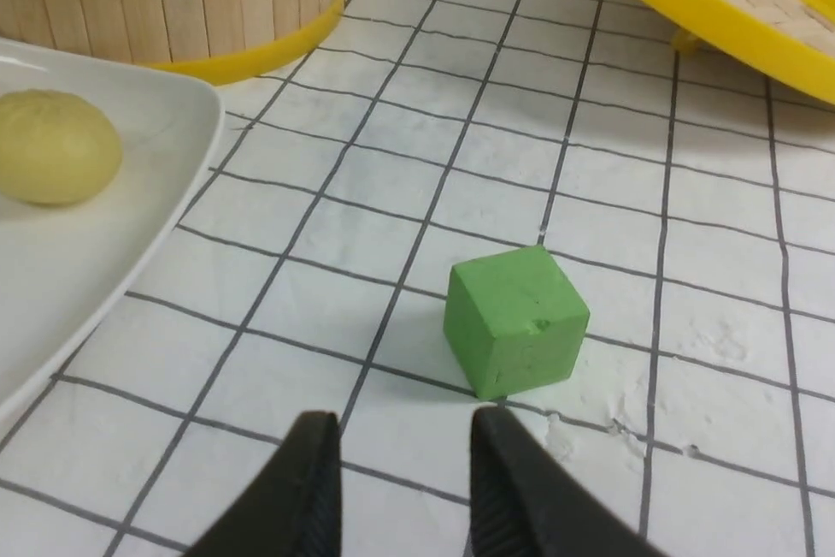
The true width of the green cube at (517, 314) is 49 mm.
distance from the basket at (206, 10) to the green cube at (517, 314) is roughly 220 mm
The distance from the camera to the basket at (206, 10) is 365 mm.
